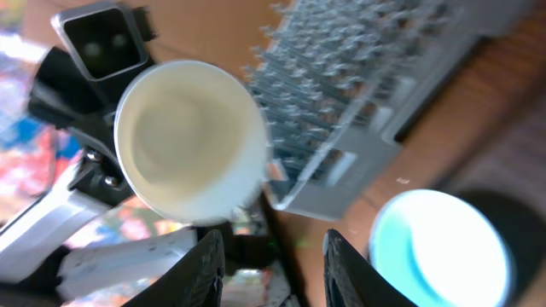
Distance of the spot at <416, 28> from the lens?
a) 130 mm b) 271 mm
b
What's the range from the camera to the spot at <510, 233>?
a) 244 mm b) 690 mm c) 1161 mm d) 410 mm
a
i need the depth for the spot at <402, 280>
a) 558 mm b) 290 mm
b
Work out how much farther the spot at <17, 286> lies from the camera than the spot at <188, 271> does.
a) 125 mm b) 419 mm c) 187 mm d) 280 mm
d
